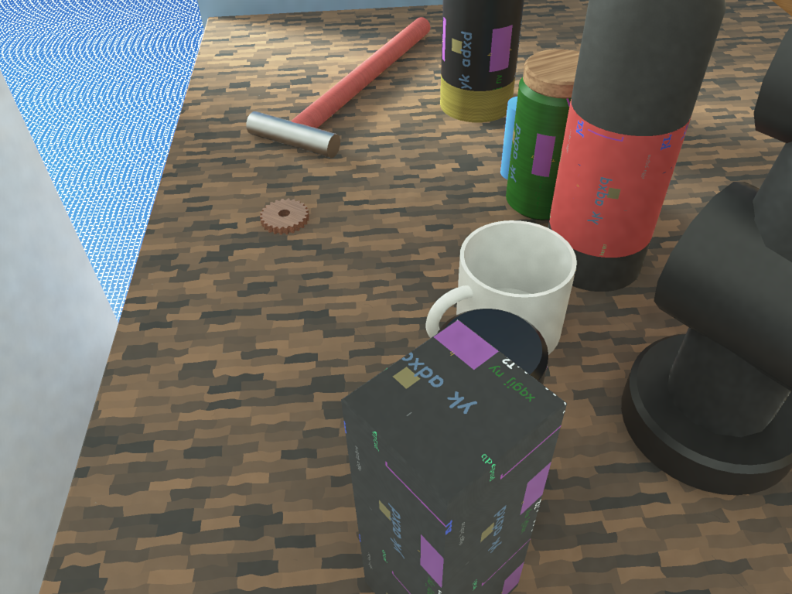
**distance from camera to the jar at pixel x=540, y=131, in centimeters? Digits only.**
58

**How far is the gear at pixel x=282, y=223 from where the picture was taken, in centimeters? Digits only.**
65

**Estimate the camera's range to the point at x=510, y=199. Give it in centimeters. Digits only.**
66

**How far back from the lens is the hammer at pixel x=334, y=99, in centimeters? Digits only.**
79

